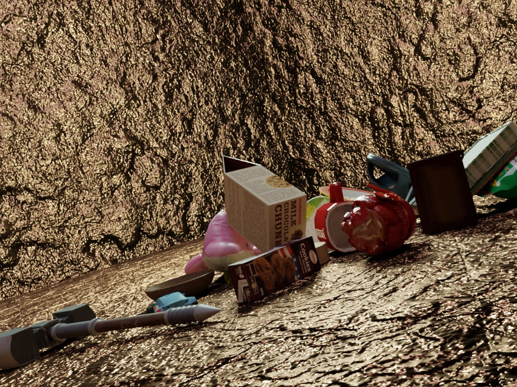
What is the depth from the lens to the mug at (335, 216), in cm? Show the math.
Edges: (335, 182), (337, 251)
Actual span across the line of sight ≈ 11.8 cm
Apparent span = √((337 - 335)² + (251 - 182)²) = 69 px
Focal length ≈ 540 px
Depth = focal length × actual span / apparent span = 540 × 11.8 / 69 = 92.3 cm
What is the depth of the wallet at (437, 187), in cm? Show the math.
Edges: (435, 155), (452, 229)
Actual span across the line of sight ≈ 11.7 cm
Apparent span = √((452 - 435)² + (229 - 155)²) = 76 px
Depth = focal length × actual span / apparent span = 540 × 11.7 / 76 = 83.1 cm
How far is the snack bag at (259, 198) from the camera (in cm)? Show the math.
Edges: (261, 165), (261, 251)
Actual span across the line of sight ≈ 14.5 cm
Apparent span = 251 - 165 = 86 px
Depth = focal length × actual span / apparent span = 540 × 14.5 / 86 = 91.0 cm
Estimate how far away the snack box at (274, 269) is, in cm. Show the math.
Edges: (233, 286), (317, 254)
Actual span across the line of sight ≈ 12.6 cm
Apparent span = √((317 - 233)² + (286 - 254)²) = 90 px
Depth = focal length × actual span / apparent span = 540 × 12.6 / 90 = 75.6 cm
